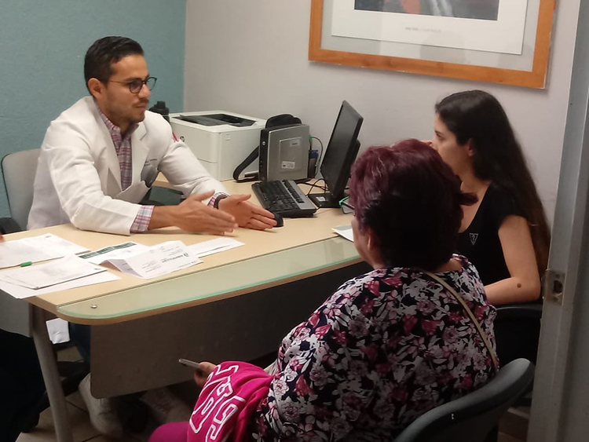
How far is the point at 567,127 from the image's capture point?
5.00ft

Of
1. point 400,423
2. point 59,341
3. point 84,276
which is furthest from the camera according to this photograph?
point 59,341

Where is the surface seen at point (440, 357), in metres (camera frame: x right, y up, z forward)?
(0.25, -0.23, 1.25)

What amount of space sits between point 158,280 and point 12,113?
1.55 m

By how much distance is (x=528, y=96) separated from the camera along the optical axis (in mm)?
2557

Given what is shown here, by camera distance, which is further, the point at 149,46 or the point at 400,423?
the point at 149,46

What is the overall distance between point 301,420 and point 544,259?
50.4 inches

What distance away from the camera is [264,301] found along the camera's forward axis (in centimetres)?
263

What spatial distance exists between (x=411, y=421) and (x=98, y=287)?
932 millimetres

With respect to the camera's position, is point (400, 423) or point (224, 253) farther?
point (224, 253)

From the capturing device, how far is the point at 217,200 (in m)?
2.57

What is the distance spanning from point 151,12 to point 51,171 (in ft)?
4.37

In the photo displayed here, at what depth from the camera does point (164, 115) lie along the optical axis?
3232 mm

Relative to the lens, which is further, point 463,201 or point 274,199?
point 274,199

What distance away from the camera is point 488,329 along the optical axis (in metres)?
1.36

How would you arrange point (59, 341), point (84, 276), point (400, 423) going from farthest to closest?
point (59, 341) → point (84, 276) → point (400, 423)

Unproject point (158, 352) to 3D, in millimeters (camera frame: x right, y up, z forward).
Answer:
(-422, -407, 2264)

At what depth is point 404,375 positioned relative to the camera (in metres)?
1.24

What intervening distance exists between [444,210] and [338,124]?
5.41ft

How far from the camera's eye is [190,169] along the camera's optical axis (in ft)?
9.21

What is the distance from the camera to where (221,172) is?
3.07 metres

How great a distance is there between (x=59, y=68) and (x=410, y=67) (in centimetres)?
152

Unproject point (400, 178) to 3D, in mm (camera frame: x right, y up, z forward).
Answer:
(187, 75, 1284)
